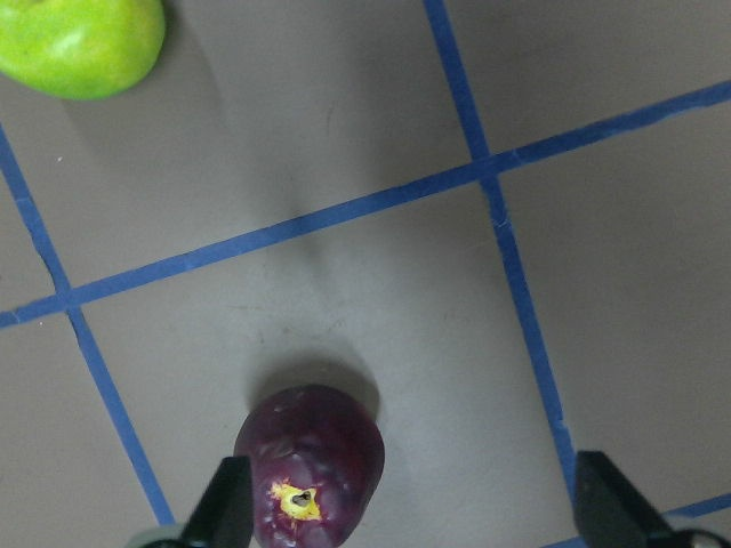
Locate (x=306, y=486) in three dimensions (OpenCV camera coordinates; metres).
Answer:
(-0.028, 0.095, 0.238)

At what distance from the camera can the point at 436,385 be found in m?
0.300

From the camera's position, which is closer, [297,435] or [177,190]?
[297,435]

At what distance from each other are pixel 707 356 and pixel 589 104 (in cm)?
15.8

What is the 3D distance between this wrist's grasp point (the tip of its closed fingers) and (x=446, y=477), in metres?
0.166

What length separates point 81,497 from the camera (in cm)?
31.0

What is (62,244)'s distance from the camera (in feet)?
0.928

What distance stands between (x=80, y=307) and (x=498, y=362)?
233mm

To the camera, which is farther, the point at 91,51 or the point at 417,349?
the point at 417,349

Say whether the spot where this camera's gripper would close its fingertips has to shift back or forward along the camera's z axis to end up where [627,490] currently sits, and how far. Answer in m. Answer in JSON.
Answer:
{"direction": "back", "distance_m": 0.038}

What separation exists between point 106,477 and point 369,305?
0.604 ft

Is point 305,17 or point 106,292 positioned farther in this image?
point 106,292

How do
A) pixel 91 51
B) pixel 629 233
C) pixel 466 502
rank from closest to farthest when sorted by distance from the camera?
pixel 91 51 → pixel 629 233 → pixel 466 502

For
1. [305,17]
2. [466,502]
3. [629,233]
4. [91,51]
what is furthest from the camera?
[466,502]

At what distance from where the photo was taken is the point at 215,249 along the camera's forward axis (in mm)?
284

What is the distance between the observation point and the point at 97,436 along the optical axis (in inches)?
11.93

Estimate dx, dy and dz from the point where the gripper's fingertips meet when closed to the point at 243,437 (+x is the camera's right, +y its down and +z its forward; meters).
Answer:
(-0.074, 0.022, 0.101)

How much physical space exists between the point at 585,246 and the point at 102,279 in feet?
0.859

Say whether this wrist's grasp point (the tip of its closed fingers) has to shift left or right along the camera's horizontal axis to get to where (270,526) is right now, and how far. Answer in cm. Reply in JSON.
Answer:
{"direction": "left", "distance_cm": 5.7}

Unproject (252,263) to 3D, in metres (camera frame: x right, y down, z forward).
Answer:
(-0.062, -0.007, 0.286)

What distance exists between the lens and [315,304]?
291mm

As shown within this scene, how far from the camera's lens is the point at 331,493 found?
23.9cm

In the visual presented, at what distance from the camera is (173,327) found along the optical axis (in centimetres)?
29.2

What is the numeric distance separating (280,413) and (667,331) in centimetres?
21.7

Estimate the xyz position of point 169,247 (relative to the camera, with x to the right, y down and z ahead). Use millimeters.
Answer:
(-107, -16, 284)

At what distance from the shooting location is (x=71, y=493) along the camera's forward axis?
30.9 cm

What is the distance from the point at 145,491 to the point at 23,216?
0.169 metres
